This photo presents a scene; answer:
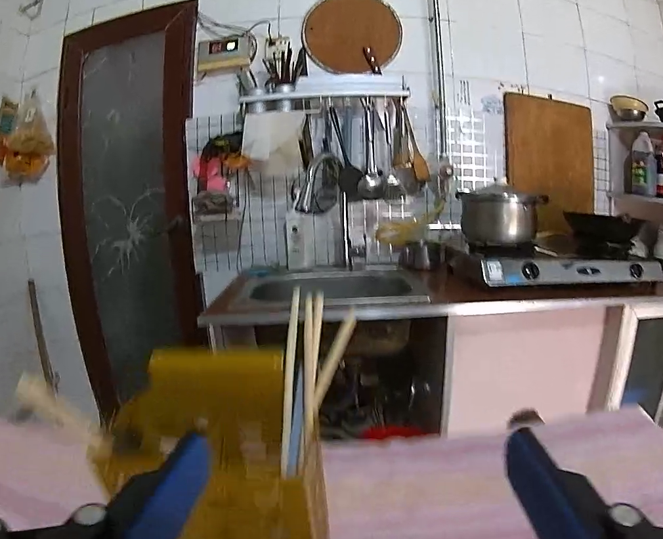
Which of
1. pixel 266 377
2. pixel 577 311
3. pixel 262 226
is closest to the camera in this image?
pixel 266 377

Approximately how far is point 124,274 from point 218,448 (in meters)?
1.494

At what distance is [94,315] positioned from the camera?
1.571m

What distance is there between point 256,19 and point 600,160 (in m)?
1.544

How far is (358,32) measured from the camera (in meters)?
1.350

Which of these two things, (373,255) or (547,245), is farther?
(373,255)

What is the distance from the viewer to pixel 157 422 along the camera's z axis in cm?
28.3

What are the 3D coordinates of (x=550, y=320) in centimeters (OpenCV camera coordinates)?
(62.3, 13.1, 102.8)

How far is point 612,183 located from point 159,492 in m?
1.958

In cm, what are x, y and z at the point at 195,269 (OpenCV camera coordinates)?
(-53.2, -0.9, 153.3)

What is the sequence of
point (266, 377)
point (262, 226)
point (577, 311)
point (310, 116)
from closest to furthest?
1. point (266, 377)
2. point (577, 311)
3. point (310, 116)
4. point (262, 226)

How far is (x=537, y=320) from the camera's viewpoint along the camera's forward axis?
3.356 feet

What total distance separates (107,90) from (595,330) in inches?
79.77

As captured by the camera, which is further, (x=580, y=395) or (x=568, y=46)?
(x=568, y=46)

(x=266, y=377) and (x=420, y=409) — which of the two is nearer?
(x=266, y=377)

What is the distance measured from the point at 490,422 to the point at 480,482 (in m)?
0.856

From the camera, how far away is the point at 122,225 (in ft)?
4.952

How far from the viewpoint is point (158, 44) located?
136.4 cm

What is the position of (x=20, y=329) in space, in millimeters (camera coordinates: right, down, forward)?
(-1396, 212, 1398)

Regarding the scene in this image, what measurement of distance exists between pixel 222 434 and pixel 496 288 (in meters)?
0.938

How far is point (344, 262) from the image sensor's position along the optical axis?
4.767ft

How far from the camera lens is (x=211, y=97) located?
140.1cm

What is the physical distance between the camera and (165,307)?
157.5 cm
